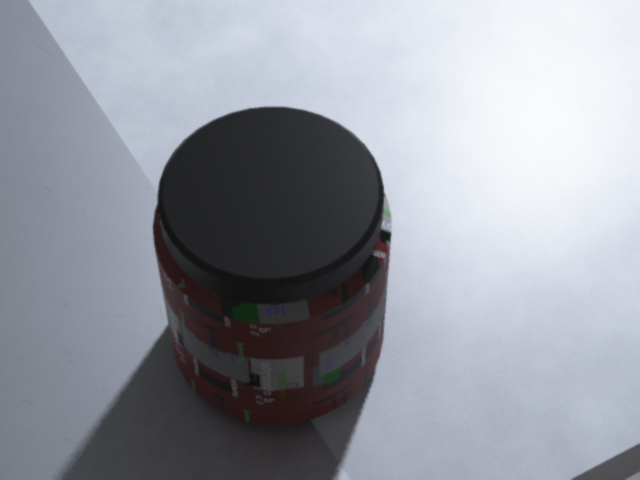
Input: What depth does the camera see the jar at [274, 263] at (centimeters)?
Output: 44.4 centimetres
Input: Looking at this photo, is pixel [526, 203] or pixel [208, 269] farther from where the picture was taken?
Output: Pixel [526, 203]
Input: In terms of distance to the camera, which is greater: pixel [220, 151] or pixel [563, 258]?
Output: Pixel [563, 258]
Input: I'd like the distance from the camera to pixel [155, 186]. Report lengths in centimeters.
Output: 59.1 centimetres
